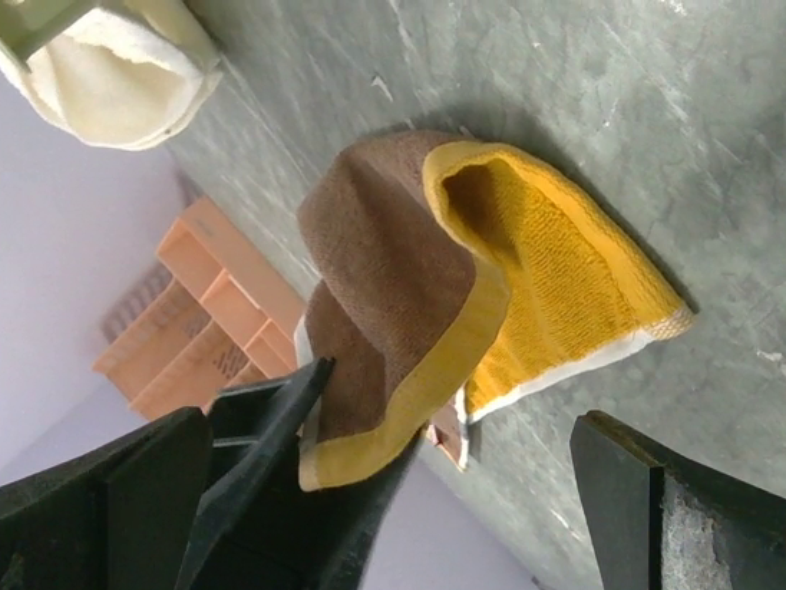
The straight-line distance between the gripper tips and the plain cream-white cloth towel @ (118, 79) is 30.0 cm.
